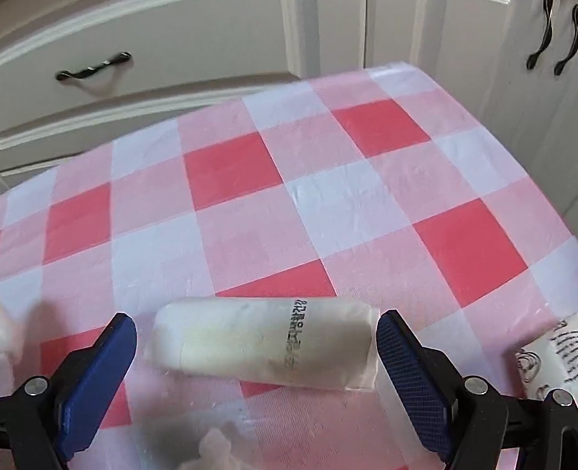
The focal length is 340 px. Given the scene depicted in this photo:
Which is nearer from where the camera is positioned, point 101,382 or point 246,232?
point 101,382

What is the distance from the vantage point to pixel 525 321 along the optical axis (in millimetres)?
145

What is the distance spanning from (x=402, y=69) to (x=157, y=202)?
24.5 centimetres

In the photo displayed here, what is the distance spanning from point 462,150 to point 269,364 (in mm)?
197

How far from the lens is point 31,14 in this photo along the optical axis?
267mm

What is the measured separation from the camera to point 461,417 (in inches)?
2.64

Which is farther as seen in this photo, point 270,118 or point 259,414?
point 270,118

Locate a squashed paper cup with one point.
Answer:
(577,371)

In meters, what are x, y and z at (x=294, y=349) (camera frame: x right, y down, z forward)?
(0.002, 0.042, 0.119)

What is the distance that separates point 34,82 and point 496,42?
67.6 centimetres

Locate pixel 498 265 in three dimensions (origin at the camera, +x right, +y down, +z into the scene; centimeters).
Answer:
(12.0, 1.8, 16.5)

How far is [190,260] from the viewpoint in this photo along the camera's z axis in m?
0.18

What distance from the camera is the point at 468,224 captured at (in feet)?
0.59

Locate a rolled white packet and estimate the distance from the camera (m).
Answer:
(266, 342), 0.121 m

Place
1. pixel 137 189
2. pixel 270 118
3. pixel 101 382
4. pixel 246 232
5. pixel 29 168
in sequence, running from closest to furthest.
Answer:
pixel 101 382 → pixel 246 232 → pixel 137 189 → pixel 270 118 → pixel 29 168

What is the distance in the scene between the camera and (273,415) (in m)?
0.13

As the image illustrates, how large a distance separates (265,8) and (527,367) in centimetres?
40.5

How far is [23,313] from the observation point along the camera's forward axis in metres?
0.16

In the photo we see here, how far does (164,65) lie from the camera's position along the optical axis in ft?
1.25
